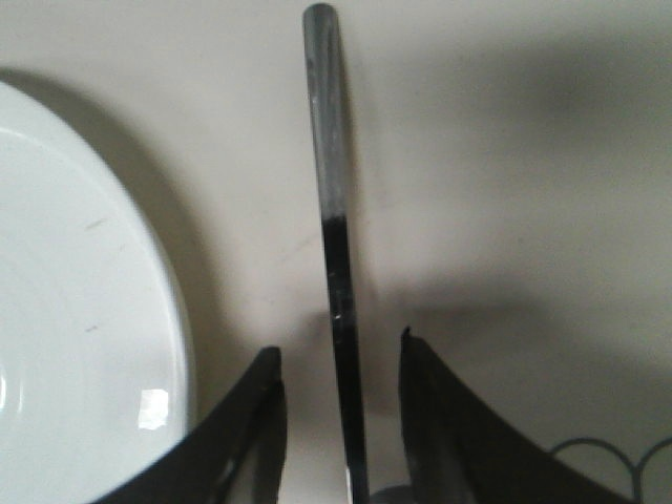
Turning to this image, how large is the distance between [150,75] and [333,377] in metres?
0.100

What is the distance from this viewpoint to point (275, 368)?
0.101 metres

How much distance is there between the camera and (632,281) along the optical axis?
0.123 meters

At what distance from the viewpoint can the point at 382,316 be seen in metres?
0.135

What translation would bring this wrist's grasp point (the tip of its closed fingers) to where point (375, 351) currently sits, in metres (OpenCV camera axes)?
(0.008, -0.003, 0.018)

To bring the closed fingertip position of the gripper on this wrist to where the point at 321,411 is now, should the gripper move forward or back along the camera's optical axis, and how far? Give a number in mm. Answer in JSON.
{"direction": "forward", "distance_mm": 20}

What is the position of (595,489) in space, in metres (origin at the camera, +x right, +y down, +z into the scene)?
(0.031, 0.029, 0.061)

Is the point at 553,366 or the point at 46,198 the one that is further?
the point at 46,198

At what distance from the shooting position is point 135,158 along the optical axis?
0.493ft

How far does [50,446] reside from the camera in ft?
0.497

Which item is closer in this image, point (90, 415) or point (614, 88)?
point (614, 88)

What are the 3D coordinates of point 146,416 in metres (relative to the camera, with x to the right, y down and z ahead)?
(-0.051, 0.049, 0.144)

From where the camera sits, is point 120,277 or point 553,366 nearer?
point 553,366

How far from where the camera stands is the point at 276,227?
0.463 feet

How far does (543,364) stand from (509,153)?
5.2 centimetres

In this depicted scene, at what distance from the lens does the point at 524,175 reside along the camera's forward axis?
0.129 metres

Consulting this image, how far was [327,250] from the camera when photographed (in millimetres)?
136

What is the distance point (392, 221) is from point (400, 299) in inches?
0.81

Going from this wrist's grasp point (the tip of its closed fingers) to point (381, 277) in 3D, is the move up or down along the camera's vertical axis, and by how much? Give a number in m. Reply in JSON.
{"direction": "up", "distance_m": 0.022}

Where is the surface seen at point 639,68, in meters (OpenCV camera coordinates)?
(0.073, -0.041, 0.124)

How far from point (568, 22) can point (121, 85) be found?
4.81 inches

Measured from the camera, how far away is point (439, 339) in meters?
0.131

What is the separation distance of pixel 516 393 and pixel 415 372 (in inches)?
1.70

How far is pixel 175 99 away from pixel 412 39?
0.223 feet

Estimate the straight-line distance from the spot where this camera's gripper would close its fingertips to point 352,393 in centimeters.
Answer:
1.9
